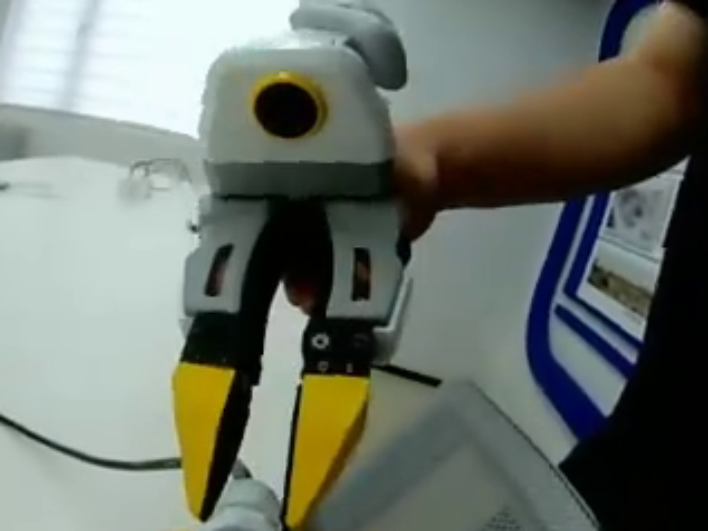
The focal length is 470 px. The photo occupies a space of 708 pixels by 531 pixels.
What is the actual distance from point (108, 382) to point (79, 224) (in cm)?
61.6

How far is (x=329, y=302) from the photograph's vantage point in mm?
166

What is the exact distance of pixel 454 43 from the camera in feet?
7.20

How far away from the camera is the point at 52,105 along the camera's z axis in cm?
228.9

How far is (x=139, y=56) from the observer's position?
226.6cm

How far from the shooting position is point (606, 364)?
165.5cm

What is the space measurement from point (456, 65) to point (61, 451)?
2.38 meters

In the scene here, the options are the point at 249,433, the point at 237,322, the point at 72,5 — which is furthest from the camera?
the point at 72,5

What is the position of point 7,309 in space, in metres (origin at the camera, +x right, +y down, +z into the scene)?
(-0.411, 0.043, 0.456)

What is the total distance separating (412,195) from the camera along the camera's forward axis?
0.24 metres

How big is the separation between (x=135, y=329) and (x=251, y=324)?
1.427ft

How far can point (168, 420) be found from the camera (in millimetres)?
391

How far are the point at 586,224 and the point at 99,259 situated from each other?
1943 mm

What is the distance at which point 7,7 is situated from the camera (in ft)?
6.87

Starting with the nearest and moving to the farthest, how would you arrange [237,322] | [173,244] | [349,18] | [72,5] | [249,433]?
1. [237,322]
2. [349,18]
3. [249,433]
4. [173,244]
5. [72,5]

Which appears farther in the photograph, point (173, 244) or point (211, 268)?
point (173, 244)

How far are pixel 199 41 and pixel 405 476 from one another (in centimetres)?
252.8

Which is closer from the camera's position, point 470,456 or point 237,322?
point 237,322

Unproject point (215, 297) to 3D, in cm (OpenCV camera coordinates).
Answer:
(-5.1, 1.2, 16.9)

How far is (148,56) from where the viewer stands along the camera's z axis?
2271 mm

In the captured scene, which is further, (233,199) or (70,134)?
(70,134)

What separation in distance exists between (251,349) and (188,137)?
2.45 metres

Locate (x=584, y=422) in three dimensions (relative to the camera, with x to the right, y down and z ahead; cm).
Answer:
(95.6, 57.4, 167.0)
